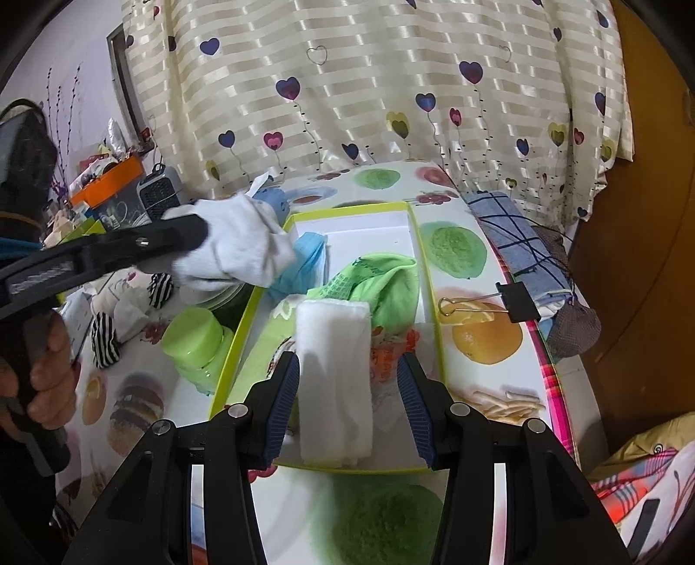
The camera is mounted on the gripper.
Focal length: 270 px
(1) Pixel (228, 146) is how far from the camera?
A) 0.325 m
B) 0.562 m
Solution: B)
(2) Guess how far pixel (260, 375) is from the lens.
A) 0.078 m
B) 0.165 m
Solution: B)
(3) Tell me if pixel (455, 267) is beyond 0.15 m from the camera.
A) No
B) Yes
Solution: B)
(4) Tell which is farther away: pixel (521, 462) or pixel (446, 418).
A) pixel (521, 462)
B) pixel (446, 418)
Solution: B)
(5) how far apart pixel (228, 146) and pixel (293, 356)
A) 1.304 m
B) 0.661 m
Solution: B)
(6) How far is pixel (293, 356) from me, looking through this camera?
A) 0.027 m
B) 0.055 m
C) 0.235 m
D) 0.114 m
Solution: D)
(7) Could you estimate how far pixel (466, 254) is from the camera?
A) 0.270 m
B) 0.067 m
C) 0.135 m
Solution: A)
